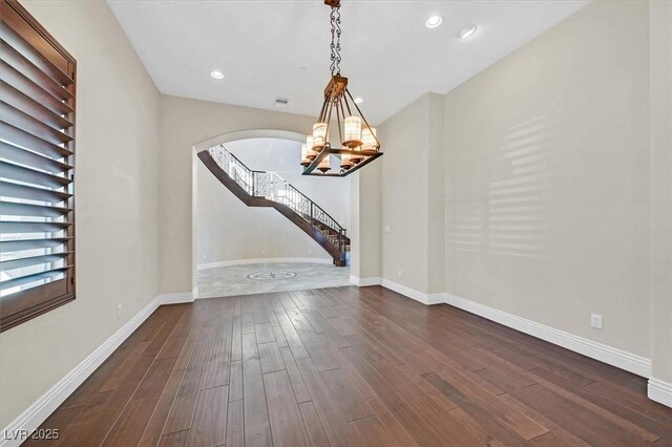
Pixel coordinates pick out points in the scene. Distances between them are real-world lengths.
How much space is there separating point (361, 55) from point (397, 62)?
50 cm

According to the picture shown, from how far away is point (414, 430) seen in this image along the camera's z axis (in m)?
1.69

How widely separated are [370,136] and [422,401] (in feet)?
7.95

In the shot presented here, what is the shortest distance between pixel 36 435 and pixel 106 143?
2298mm

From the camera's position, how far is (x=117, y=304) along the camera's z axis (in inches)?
112

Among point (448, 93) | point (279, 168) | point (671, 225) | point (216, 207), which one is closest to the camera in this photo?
point (671, 225)

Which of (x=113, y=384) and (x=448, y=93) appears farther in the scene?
(x=448, y=93)

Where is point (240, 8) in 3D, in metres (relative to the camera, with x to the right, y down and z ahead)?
(-0.91, -2.06, 2.68)

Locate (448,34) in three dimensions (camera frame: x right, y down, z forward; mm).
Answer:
(1228, -2062, 3035)

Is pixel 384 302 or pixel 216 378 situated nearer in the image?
pixel 216 378

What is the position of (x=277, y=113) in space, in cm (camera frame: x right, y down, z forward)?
(-107, -201, 510)

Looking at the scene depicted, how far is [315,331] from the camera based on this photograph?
130 inches

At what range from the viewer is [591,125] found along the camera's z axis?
8.56 feet

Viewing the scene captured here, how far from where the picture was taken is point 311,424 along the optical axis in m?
1.75

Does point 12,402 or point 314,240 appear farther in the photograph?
point 314,240

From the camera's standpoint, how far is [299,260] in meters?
9.81

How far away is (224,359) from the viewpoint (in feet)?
8.56

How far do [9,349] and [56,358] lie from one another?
1.57ft

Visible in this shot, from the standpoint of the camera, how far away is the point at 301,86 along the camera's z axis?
165 inches

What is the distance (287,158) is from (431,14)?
8.52 m

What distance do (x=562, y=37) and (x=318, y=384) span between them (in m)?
4.05

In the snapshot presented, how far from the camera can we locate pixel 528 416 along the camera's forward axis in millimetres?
1818

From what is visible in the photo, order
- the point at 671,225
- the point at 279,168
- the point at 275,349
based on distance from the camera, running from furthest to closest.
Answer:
the point at 279,168
the point at 275,349
the point at 671,225
